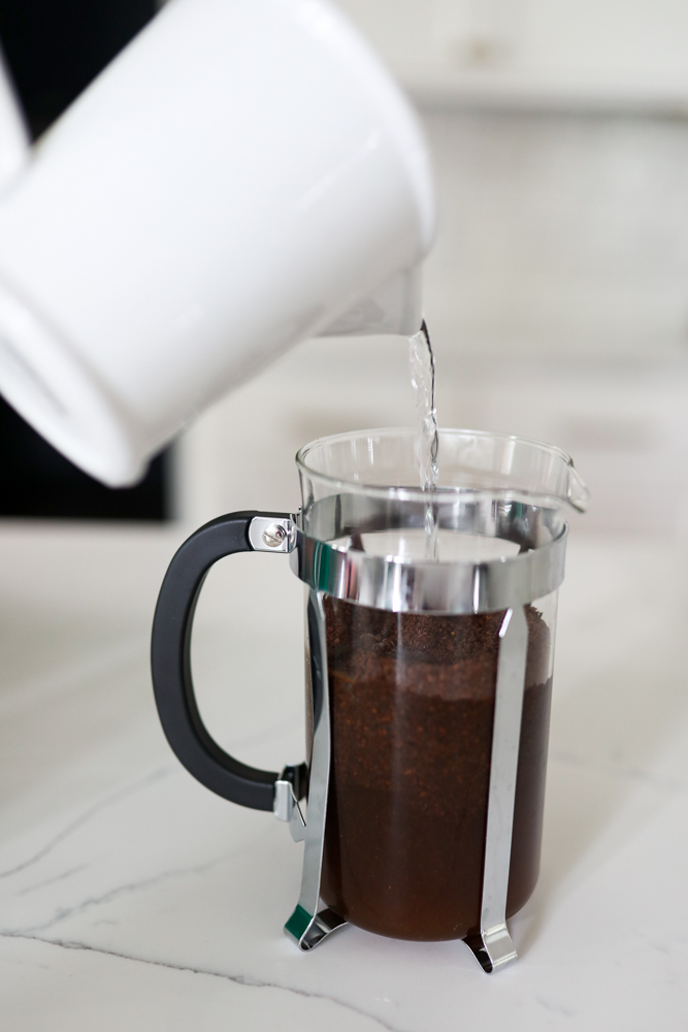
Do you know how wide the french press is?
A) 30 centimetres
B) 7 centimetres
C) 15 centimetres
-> C
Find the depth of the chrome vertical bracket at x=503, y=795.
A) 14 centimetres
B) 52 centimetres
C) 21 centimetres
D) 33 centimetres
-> B
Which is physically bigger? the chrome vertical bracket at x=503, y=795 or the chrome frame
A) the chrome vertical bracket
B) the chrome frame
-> B
